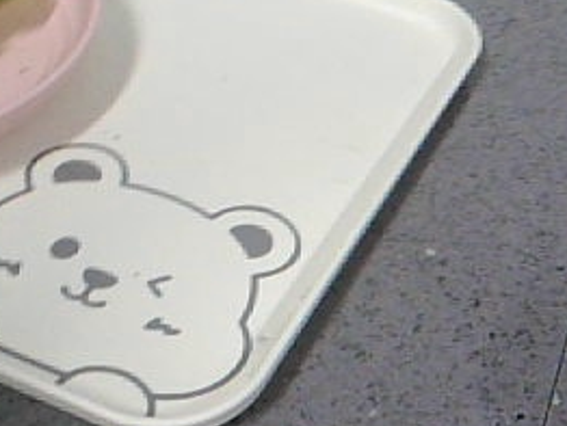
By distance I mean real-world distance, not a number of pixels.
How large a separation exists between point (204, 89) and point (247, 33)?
4.4 centimetres

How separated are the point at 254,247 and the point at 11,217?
0.082 metres

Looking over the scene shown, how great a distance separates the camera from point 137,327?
337 millimetres

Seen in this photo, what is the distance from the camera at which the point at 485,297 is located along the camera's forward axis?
36.1 cm

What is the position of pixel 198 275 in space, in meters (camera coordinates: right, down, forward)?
(-0.028, 0.021, 0.356)

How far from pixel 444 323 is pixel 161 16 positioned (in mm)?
198

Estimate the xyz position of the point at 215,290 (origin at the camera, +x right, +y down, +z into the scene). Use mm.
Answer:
(-22, 25, 352)

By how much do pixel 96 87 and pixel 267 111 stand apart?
2.63 inches

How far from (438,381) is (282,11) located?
0.209 meters

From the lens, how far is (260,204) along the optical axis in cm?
38.5

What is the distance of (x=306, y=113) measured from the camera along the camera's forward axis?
16.82 inches

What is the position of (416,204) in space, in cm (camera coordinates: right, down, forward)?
(4.9, -0.3, 39.6)

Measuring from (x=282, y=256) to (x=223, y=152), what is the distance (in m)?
0.058

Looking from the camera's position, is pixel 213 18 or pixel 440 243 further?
pixel 213 18

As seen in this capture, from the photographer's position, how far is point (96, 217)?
374 mm

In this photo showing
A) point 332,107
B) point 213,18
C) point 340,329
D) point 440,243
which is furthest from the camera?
point 213,18

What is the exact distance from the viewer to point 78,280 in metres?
0.351

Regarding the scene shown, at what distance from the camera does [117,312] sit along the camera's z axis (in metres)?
0.342

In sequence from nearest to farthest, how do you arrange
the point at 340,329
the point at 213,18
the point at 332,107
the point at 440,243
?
the point at 340,329 → the point at 440,243 → the point at 332,107 → the point at 213,18

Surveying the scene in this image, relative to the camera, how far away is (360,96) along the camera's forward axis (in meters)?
0.439

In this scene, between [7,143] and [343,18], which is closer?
[7,143]

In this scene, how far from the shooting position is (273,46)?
1.507 ft

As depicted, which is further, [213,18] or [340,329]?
[213,18]
